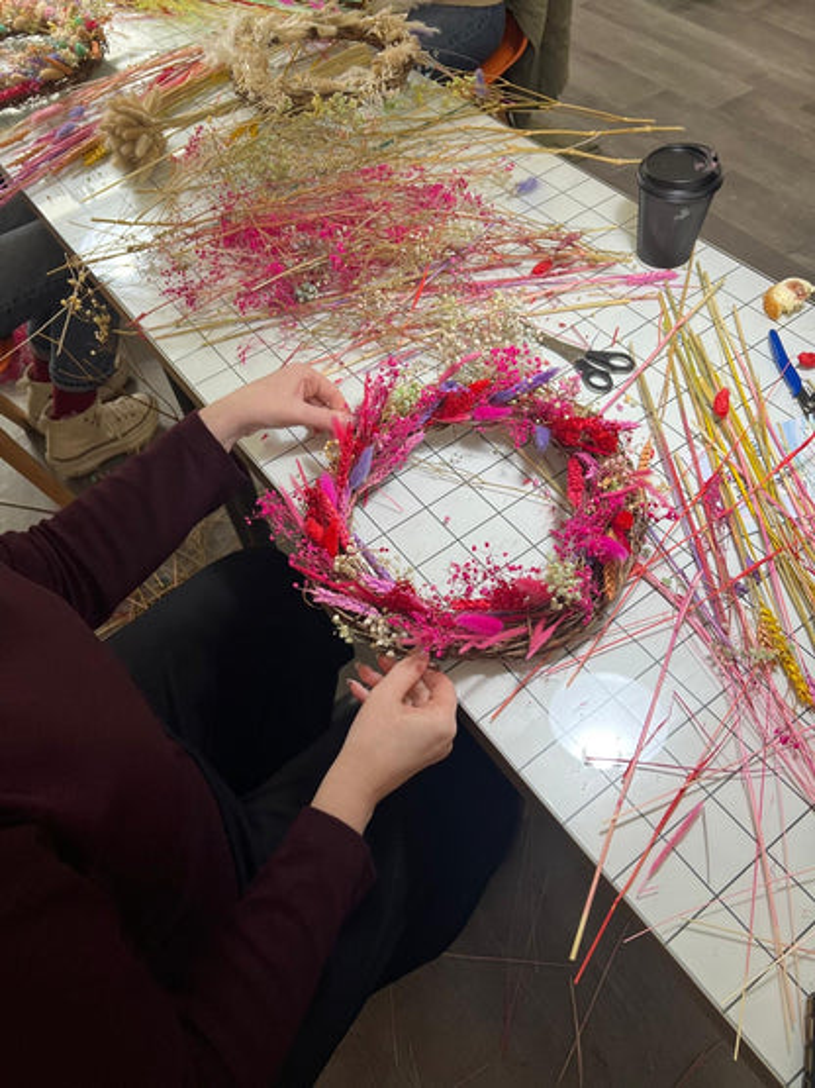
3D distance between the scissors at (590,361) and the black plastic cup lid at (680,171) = 211 millimeters
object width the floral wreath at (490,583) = 328 millimeters
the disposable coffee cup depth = 1077 millimeters
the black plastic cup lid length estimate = 84 millimeters
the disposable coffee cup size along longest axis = 131 millimeters
